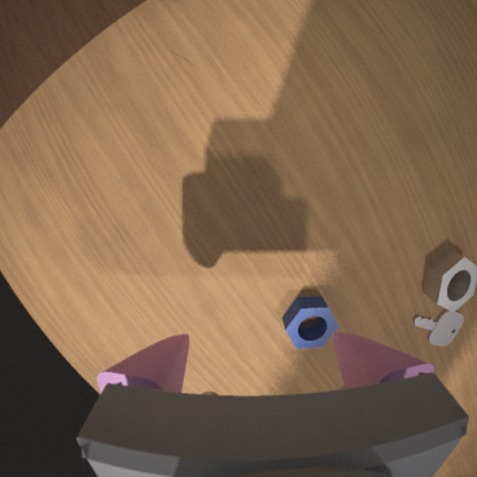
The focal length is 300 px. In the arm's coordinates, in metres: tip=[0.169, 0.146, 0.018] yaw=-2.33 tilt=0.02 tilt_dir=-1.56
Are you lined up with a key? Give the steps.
Key: at (441, 327)
Spot straight below the gripper: (256, 298)
Error right in the picture ≈ 0.130 m
Error up in the picture ≈ -0.032 m
Picture right, in the arm's axes = (cos(yaw), sin(yaw)) = (cos(-2.33), sin(-2.33)) = (-0.688, -0.725)
Picture up, in the arm's axes = (-sin(yaw), cos(yaw)) = (0.725, -0.688)
Move = error right × picture right + error up × picture up = 0.130 × (-0.688, -0.725) + (-0.032) × (0.725, -0.688) = (-0.113, -0.072) m
Target = tip + move = (0.169, 0.146) + (-0.113, -0.072) = (0.056, 0.074) m
Distance to move = √((-0.113)² + (-0.072)²) = 0.134 m
Lined up (within 0.02 m)? 0.134 ≥ 0.02, so no
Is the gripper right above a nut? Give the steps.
Nut: at (313, 332)
Spot straight below the gripper: (256, 298)
Error right in the picture ≈ 0.033 m
Error up in the picture ≈ -0.020 m
Picture right, in the arm's axes = (cos(yaw), sin(yaw)) = (cos(-2.33), sin(-2.33)) = (-0.688, -0.725)
Picture up, in the arm's axes = (-sin(yaw), cos(yaw)) = (0.725, -0.688)
Move = error right × picture right + error up × picture up = 0.033 × (-0.688, -0.725) + (-0.020) × (0.725, -0.688) = (-0.037, -0.010) m
Target = tip + move = (0.169, 0.146) + (-0.037, -0.010) = (0.132, 0.136) m
Distance to move = √((-0.037)² + (-0.010)²) = 0.038 m
Lined up (within 0.02 m)? 0.038 ≥ 0.02, so no
